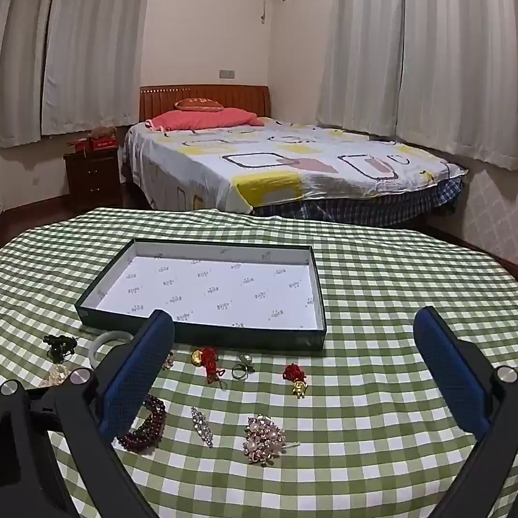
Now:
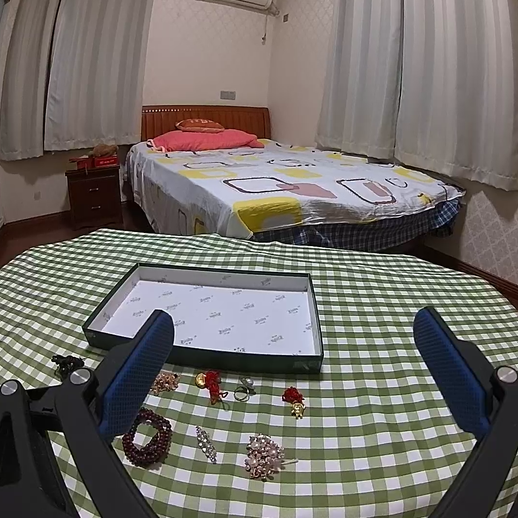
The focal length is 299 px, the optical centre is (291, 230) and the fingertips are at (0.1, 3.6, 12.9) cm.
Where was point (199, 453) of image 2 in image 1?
[195, 436]
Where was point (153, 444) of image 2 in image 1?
[145, 427]
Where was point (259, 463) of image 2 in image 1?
[259, 446]
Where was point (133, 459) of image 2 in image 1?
[125, 443]
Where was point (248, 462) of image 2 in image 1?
[246, 446]
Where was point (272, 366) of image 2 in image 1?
[272, 342]
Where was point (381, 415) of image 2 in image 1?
[387, 394]
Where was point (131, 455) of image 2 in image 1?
[123, 438]
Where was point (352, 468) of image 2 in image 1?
[357, 451]
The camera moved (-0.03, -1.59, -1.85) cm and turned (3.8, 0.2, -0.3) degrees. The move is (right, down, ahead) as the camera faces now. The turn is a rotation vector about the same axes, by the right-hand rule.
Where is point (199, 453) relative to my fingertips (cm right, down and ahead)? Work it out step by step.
Same point in image 1: (195, 436)
Lens distortion: too large to triangulate
Estimated depth ≈ 22.3 cm
Right of the camera ≈ -9.1 cm
Down from the camera ≈ 22.0 cm
Offset = (right, down, depth) − fingertips = (-9.1, 22.0, 22.3) − (0.1, 3.6, 12.9) = (-9.2, 18.4, 9.4) cm
Between the fingers? no
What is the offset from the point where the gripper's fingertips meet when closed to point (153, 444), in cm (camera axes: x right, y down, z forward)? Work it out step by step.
Same point in image 1: (145, 427)
Lens distortion: too large to triangulate
Estimated depth ≈ 21.3 cm
Right of the camera ≈ -13.6 cm
Down from the camera ≈ 21.1 cm
Offset = (right, down, depth) − fingertips = (-13.6, 21.1, 21.3) − (0.1, 3.6, 12.9) = (-13.7, 17.5, 8.4) cm
Between the fingers? no
